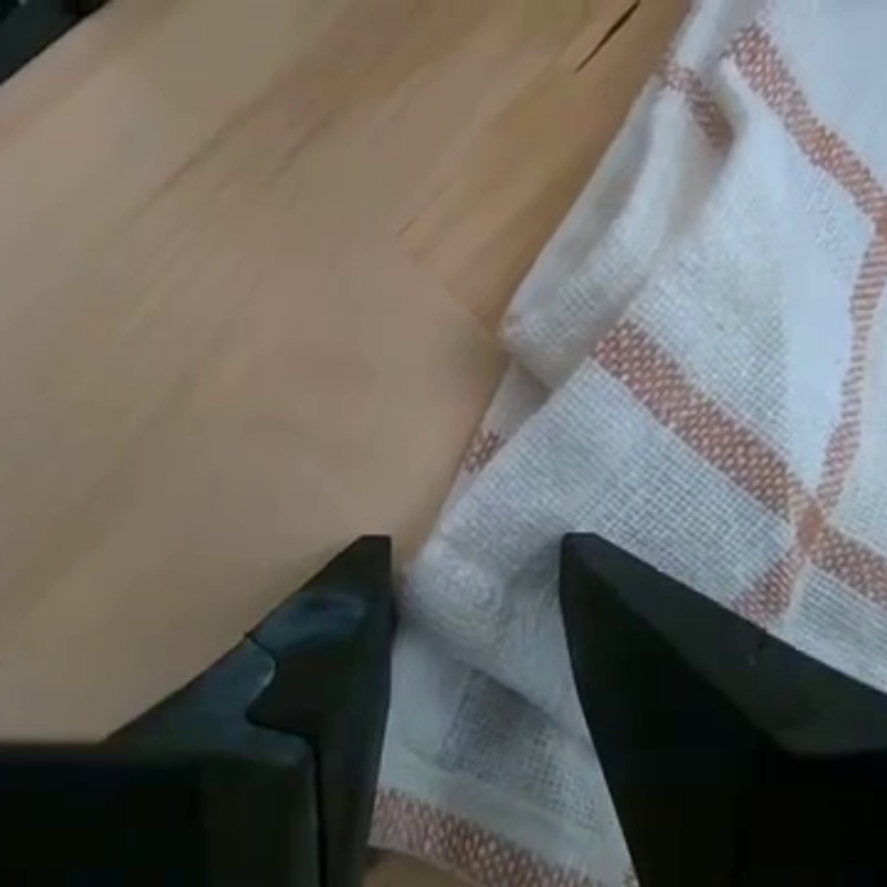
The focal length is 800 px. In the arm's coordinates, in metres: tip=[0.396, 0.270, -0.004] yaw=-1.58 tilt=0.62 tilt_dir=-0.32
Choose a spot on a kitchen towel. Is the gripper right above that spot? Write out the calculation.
Kitchen towel: pixel (841, 395)
Where the gripper would land: (475, 581)
Error right in the image ≈ 0.053 m
Error up in the image ≈ 0.027 m
Image right, in the arm's axes = (cos(yaw), sin(yaw)) = (cos(-1.58), sin(-1.58)) = (-0.009, -1.000)
Image up, in the arm's axes = (-sin(yaw), cos(yaw)) = (1.000, -0.009)
Move = error right · image right + error up · image up = 0.053 · (-0.009, -1.000) + 0.027 · (1.000, -0.009) = (0.027, -0.053) m
Target = tip + move = (0.396, 0.270) + (0.027, -0.053) = (0.423, 0.217) m
Distance to move = √(0.027² + (-0.053)²) = 0.059 m
Lined up (within 0.02 m)? 0.059 ≥ 0.02, so no
